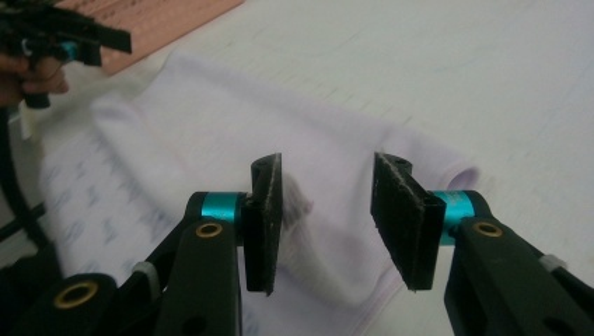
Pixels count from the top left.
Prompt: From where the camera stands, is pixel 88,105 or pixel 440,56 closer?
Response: pixel 440,56

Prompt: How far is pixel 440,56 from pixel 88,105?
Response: 42.6 cm

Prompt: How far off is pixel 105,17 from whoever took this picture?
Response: 42.7 cm

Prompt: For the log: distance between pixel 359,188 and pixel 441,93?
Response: 11.3 cm

